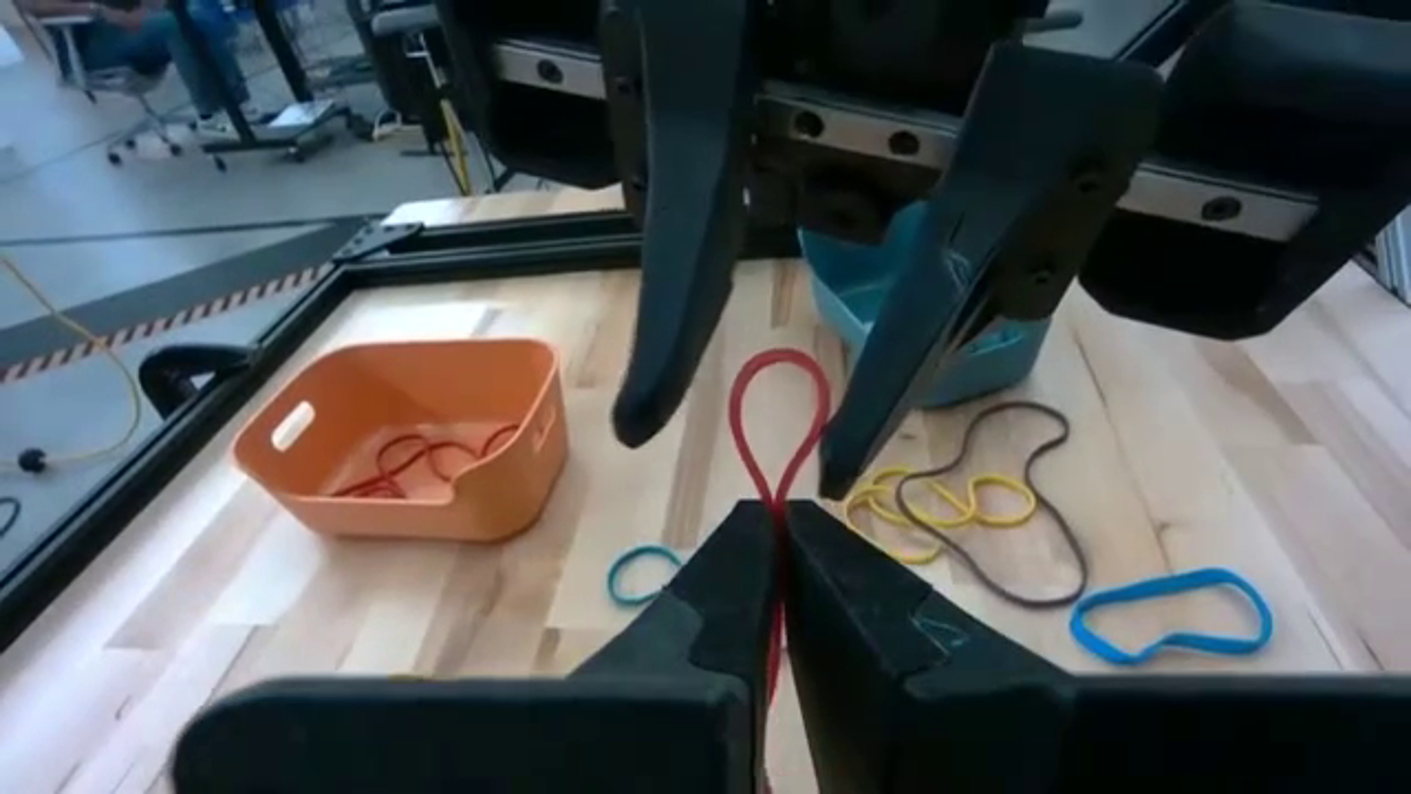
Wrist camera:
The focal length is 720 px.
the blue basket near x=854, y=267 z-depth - 0.478 metres.
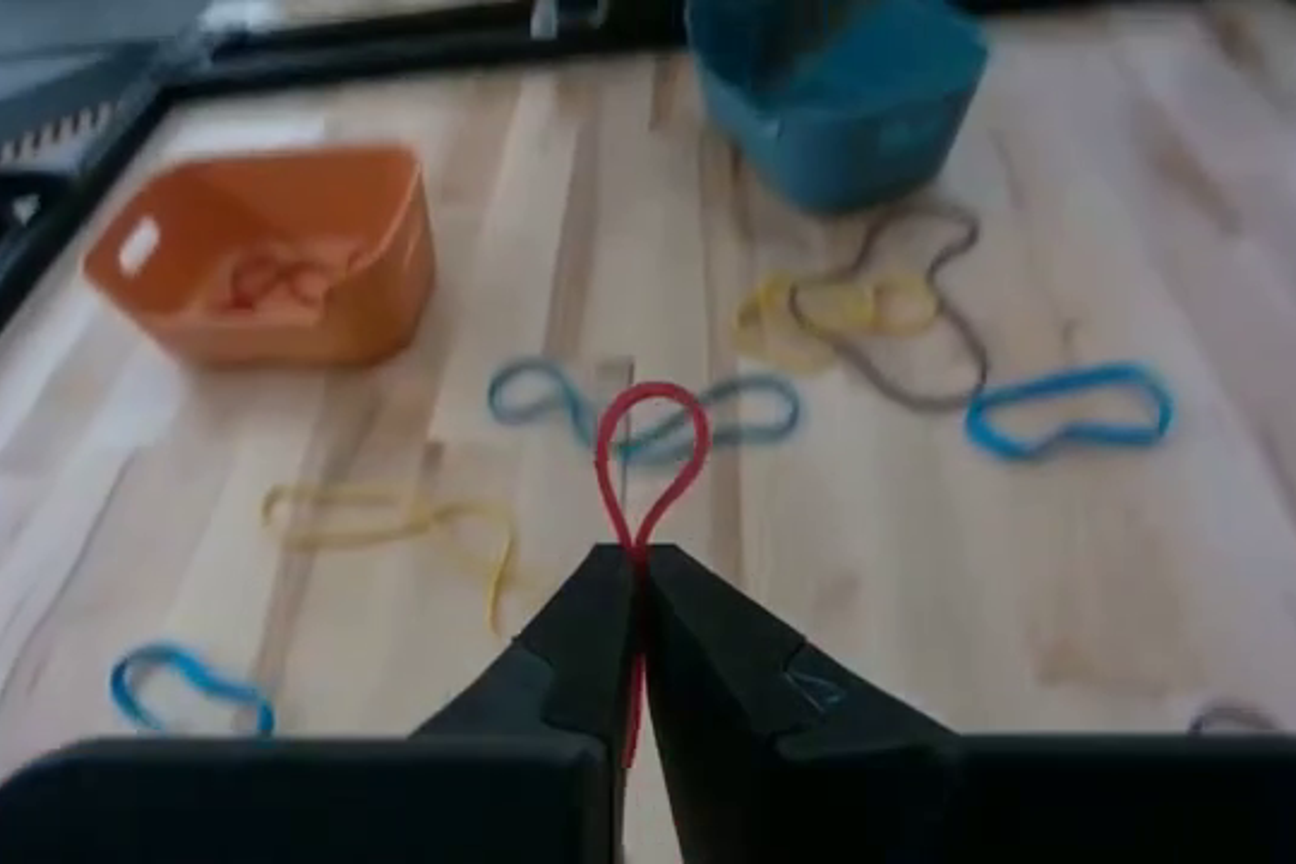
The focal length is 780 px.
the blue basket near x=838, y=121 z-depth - 0.338 metres.
